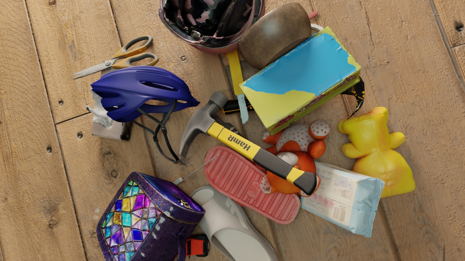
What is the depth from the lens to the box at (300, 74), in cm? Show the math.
Opposite edges: (254, 111), (347, 52)
Actual size across the line of sight ≈ 22.8 cm
Apparent size = sqrt((347 - 254)^2 + (111 - 52)^2) = 110 px
Focal length ≈ 330 px
Depth = focal length * actual size / apparent size = 330 * 22.8 / 110 = 68.4 cm
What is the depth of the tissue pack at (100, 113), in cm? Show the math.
Opposite edges: (104, 69), (121, 140)
Actual size across the line of sight ≈ 18.7 cm
Apparent size = sqrt((121 - 104)^2 + (140 - 69)^2) = 73 px
Depth = focal length * actual size / apparent size = 330 * 18.7 / 73 = 84.5 cm
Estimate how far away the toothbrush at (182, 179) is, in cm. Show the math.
Opposite edges: (174, 184), (218, 154)
Actual size across the line of sight ≈ 12.5 cm
Apparent size = sqrt((218 - 174)^2 + (184 - 154)^2) = 53 px
Depth = focal length * actual size / apparent size = 330 * 12.5 / 53 = 77.8 cm
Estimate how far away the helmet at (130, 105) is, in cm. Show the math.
Opposite edges: (92, 90), (172, 148)
Actual size across the line of sight ≈ 22.7 cm
Apparent size = sqrt((172 - 92)^2 + (148 - 90)^2) = 99 px
Depth = focal length * actual size / apparent size = 330 * 22.7 / 99 = 75.7 cm
